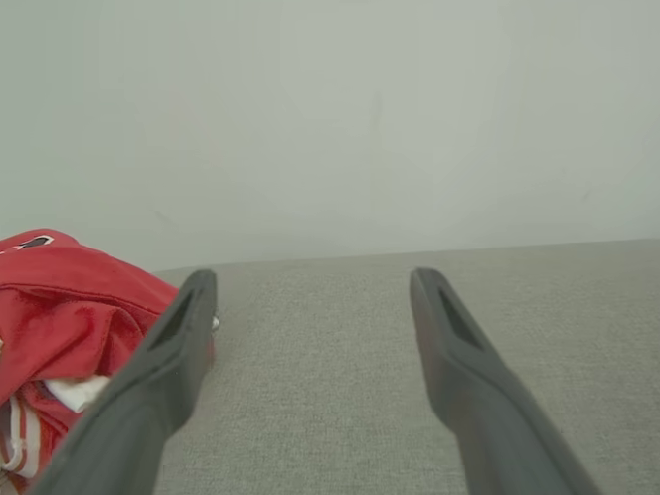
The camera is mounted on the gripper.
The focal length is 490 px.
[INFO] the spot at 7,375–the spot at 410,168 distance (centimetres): 51.9
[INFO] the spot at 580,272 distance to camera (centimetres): 43.1
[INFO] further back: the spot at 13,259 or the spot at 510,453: spot at 13,259
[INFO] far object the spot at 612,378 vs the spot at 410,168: spot at 410,168
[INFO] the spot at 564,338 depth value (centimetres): 34.2
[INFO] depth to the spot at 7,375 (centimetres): 24.5
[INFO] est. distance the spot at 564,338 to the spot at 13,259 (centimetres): 36.6
